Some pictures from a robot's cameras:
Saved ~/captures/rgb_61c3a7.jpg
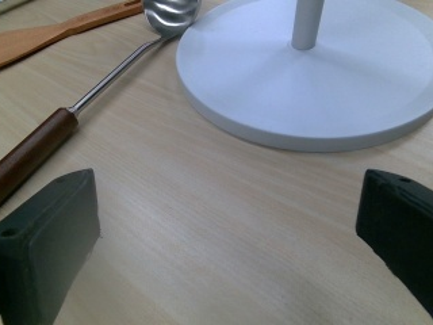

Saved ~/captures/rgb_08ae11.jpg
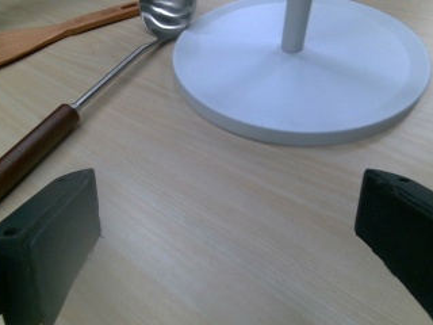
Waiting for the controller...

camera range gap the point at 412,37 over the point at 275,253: 10 cm
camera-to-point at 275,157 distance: 19 cm
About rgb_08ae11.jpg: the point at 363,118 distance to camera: 20 cm
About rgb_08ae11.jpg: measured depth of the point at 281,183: 18 cm
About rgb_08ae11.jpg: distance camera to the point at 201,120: 22 cm
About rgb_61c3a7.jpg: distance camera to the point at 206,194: 17 cm
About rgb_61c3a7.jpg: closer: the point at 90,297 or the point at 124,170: the point at 90,297
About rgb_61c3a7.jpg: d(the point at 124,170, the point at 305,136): 11 cm
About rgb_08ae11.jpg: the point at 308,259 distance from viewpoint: 15 cm
